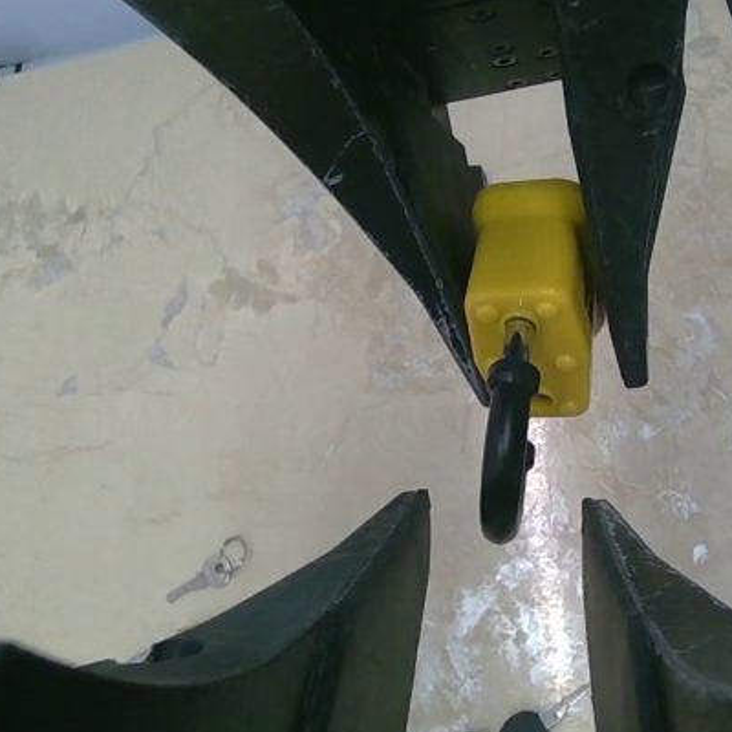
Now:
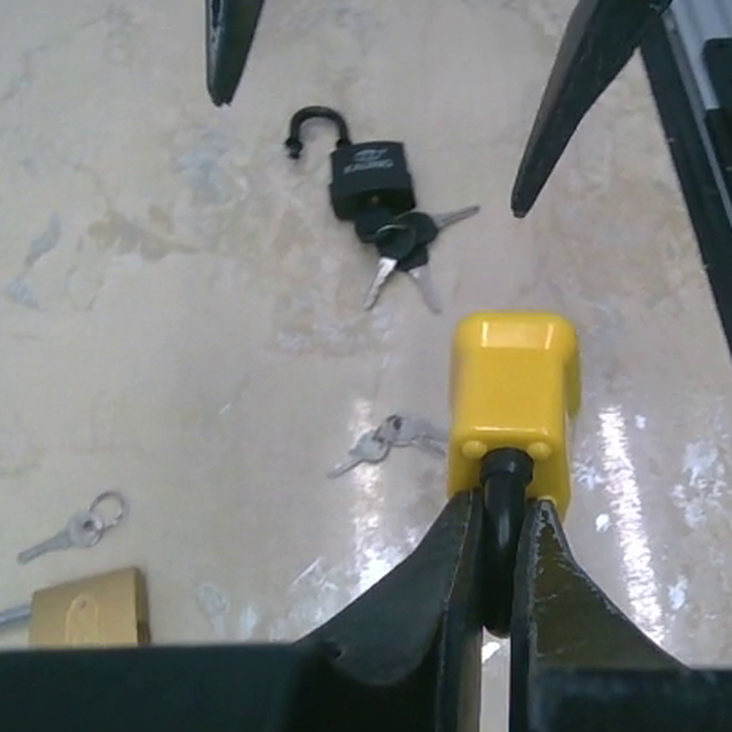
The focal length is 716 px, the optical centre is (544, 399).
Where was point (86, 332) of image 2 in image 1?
[211, 386]
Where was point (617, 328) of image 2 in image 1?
[713, 338]
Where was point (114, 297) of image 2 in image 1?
[232, 350]
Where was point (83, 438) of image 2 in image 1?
[212, 486]
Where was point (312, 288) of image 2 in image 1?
[402, 324]
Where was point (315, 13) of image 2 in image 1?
hidden
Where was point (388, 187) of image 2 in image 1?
hidden
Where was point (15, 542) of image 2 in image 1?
[164, 583]
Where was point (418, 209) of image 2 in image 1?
hidden
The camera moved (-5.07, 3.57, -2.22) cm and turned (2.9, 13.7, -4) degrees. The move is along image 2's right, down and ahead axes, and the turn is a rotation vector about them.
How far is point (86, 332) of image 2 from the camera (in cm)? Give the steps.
Same point in image 1: (211, 386)
Lens distortion: small
With the camera's turn undone = (211, 386) rotated by (-2.9, -13.7, 4) degrees = (-27, 390)
Parallax in x = -27 - 86 = -113 px
Pixels from centre = -27 - 544 = -571 px
Depth = (focal length × move right - pixels from centre × move ahead) / parallax = (716 × (-5.07) - (-571) × (-2.22)) / (-113) = (-3630.12 - 1267.62) / (-113) = -4897.74 / (-113) = 43.3 cm
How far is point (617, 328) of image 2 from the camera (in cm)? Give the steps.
Same point in image 1: (713, 338)
Lens distortion: small
With the camera's turn undone = (713, 338) rotated by (-2.9, -13.7, 4) degrees = (541, 381)
Parallax in x = 541 - 617 = -76 px
Pixels from centre = 541 - 544 = -3 px
Depth = (focal length × move right - pixels from centre × move ahead) / parallax = (716 × (-5.07) - (-3) × (-2.22)) / (-76) = (-3630.12 - 6.66) / (-76) = -3636.78 / (-76) = 47.9 cm
